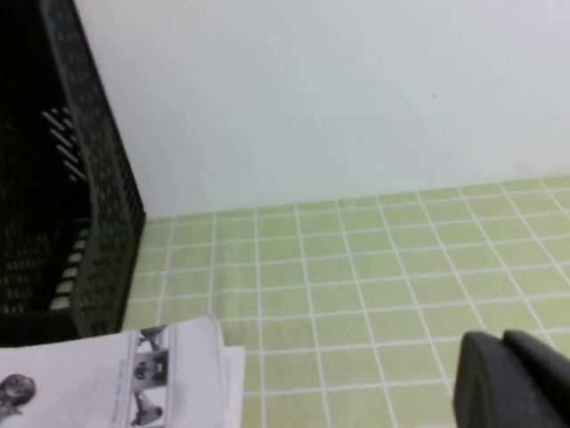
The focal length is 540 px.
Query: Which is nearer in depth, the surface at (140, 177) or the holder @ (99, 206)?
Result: holder @ (99, 206)
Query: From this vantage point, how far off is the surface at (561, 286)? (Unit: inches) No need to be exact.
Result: 18
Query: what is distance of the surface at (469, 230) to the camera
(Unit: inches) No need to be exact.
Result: 21
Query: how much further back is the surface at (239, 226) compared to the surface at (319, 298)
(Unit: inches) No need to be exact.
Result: 3
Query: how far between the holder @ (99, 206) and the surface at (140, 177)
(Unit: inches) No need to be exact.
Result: 5
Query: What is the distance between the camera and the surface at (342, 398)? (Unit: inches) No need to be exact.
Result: 15
